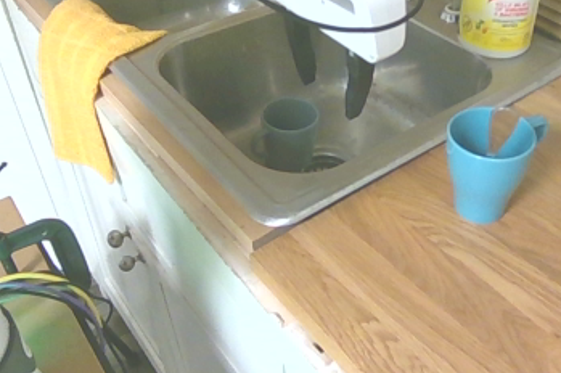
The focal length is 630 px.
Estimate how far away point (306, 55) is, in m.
0.699
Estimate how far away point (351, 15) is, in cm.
56.3
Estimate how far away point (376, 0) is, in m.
0.535
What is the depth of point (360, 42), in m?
0.567
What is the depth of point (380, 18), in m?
0.542
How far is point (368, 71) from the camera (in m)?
0.626
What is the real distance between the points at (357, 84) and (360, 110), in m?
0.041
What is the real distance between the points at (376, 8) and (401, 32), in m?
0.039
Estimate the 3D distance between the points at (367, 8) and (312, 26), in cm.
16.1
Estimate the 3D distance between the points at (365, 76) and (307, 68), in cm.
10.3
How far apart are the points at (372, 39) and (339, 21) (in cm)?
4.9
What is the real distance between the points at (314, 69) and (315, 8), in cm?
11.8
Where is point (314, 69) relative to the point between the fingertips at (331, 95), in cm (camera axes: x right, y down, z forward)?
-2.0, -3.0, 2.2
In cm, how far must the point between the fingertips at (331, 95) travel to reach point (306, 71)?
4.3
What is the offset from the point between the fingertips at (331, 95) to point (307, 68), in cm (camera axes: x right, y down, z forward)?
-2.7, -3.1, 1.4
